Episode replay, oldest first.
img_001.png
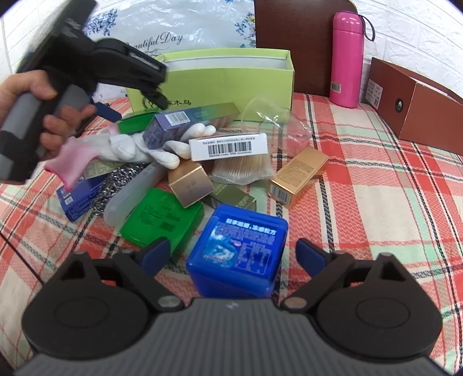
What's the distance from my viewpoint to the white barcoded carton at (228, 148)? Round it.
Around 18cm.
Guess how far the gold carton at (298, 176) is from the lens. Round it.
It's roughly 21cm from the lens.
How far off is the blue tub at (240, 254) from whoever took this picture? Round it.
Close to 12cm.
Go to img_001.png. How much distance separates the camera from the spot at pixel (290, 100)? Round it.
Approximately 29cm.
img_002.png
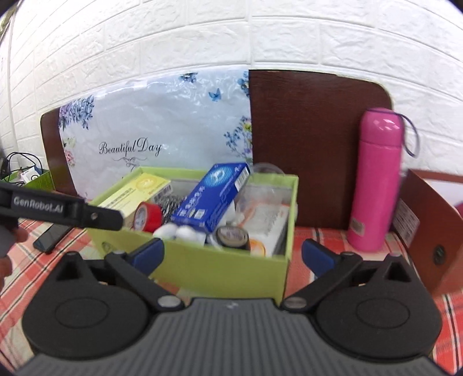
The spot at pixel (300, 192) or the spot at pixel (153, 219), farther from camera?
The spot at pixel (300, 192) is more distant.
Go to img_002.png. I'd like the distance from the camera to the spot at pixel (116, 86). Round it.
Looks like 34cm.
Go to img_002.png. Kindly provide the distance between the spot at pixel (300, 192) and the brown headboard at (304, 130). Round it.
Looks like 10cm.
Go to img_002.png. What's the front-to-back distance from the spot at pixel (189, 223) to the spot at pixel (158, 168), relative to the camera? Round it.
The spot at pixel (158, 168) sits 14cm further back.
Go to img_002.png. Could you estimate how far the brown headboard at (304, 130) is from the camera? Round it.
Around 28cm.
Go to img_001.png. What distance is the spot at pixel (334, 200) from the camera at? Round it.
The depth is 22cm.
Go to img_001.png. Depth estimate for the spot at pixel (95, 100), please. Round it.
It's roughly 51cm from the lens.
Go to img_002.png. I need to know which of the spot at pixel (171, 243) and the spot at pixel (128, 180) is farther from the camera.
I'd go with the spot at pixel (128, 180).
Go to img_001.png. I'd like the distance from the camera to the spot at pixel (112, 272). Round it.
7cm from the camera.
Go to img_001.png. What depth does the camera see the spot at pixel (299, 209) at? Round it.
Maybe 21cm.
